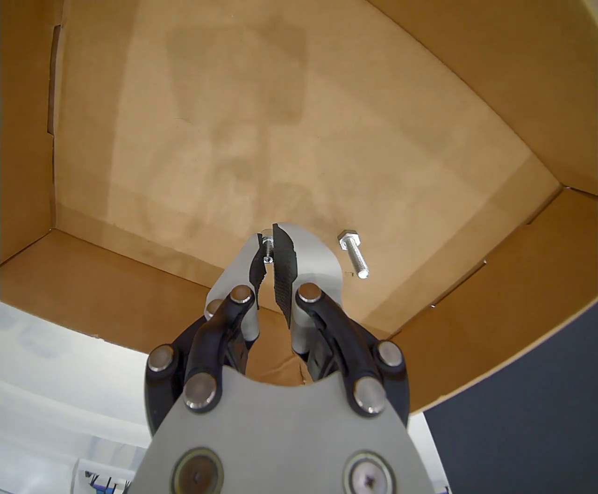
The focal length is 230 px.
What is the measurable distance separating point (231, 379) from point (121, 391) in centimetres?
37.9

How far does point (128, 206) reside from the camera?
0.488 feet

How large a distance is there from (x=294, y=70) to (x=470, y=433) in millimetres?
980

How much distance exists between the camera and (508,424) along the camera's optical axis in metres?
0.527

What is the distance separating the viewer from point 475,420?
23.72 inches

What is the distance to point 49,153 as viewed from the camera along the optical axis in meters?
0.127

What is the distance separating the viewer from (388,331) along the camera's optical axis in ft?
0.702

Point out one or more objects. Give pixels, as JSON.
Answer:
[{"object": "small silver bolt", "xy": [266, 242]}]

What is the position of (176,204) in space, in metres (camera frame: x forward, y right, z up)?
(0.148, -0.074, 0.023)

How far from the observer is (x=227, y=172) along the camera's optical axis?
0.136 meters

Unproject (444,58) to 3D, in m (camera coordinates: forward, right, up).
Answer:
(0.099, 0.075, 0.086)

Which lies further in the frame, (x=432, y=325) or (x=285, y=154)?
(x=432, y=325)

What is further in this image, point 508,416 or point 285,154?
point 508,416

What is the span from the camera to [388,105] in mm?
115

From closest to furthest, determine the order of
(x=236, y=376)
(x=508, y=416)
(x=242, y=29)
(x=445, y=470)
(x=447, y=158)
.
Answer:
(x=236, y=376) < (x=242, y=29) < (x=447, y=158) < (x=508, y=416) < (x=445, y=470)

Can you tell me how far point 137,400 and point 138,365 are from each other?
0.116 m

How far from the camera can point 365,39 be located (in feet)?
0.328
